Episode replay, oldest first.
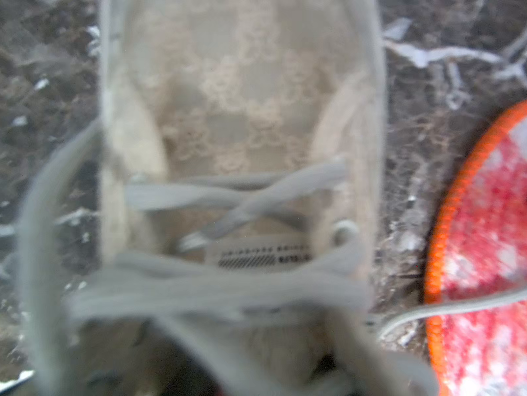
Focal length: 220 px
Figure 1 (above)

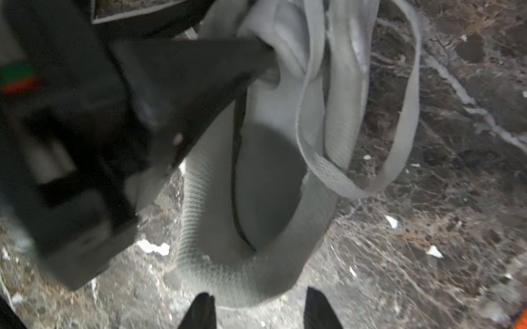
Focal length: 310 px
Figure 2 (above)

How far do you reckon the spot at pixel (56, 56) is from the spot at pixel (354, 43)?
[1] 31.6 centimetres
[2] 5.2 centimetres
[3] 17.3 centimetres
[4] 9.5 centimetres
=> [4] 9.5 centimetres
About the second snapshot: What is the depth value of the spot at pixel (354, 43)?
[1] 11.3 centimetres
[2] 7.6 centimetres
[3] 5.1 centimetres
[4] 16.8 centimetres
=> [1] 11.3 centimetres
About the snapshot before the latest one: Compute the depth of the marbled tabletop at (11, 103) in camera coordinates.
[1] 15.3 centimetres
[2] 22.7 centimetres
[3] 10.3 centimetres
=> [3] 10.3 centimetres
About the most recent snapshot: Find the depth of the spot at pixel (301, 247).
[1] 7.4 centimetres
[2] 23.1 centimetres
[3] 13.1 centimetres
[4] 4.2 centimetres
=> [3] 13.1 centimetres
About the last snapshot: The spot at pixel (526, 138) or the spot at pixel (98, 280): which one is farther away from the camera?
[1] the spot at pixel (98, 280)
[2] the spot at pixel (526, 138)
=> [1] the spot at pixel (98, 280)
